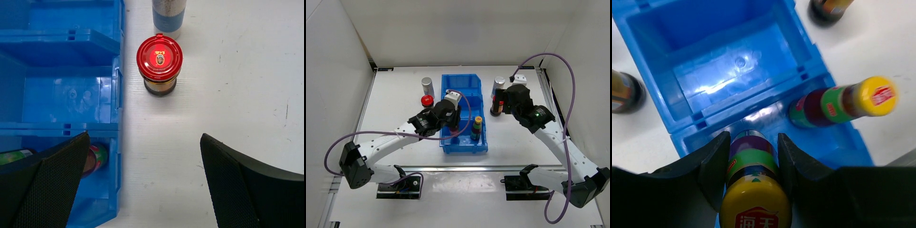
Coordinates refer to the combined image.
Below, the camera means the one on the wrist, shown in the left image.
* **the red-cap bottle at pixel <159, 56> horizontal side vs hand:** right
